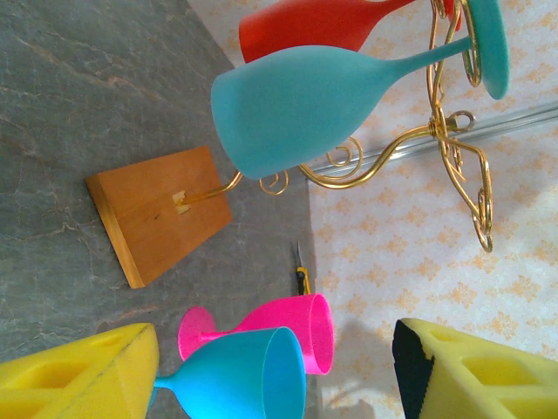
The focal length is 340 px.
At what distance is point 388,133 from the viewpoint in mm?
937

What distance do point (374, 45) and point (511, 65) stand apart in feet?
1.024

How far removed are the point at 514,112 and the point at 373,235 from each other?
466 millimetres

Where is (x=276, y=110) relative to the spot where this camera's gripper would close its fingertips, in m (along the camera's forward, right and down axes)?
(0.120, 0.000, -0.097)

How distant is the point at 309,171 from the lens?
14.07 inches

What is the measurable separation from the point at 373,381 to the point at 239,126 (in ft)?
2.538

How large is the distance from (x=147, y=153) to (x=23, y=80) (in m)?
0.146

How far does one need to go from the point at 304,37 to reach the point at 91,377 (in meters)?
0.285

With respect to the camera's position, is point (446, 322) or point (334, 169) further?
point (334, 169)

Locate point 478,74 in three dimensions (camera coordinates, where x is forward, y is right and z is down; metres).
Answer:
(0.201, 0.120, -0.080)

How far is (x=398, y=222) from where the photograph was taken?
91.6 cm

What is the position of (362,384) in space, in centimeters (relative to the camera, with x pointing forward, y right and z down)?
(80.2, 20.6, 40.9)

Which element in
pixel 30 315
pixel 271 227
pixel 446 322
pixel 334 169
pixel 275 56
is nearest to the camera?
pixel 275 56

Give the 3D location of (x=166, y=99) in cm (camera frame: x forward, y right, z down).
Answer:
(47.5, -15.1, -15.3)

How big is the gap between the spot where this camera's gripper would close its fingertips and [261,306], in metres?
0.305

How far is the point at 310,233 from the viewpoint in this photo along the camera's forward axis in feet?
3.190

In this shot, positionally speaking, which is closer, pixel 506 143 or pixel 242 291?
pixel 242 291

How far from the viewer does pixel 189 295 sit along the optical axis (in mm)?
437

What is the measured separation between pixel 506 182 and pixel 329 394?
2.215ft

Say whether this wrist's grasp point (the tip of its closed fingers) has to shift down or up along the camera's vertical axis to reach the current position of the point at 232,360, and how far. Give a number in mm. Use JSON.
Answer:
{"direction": "down", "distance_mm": 77}

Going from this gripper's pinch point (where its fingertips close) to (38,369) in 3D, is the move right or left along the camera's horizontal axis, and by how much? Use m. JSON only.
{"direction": "left", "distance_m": 0.049}

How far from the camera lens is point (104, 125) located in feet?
1.195

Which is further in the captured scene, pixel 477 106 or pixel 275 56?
pixel 477 106

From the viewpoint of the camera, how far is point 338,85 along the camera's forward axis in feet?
0.686

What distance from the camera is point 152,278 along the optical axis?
0.357 meters

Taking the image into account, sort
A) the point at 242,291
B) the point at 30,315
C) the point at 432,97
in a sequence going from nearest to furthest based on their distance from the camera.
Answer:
the point at 30,315, the point at 432,97, the point at 242,291

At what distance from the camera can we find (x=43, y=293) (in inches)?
10.74
